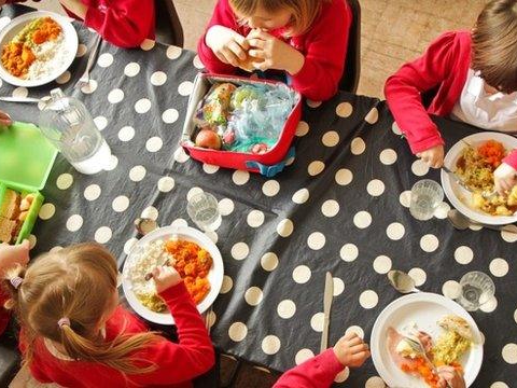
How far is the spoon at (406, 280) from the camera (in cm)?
147.9
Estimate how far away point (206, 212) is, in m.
1.63
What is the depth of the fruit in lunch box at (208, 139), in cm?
166.2
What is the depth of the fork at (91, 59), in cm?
188.1
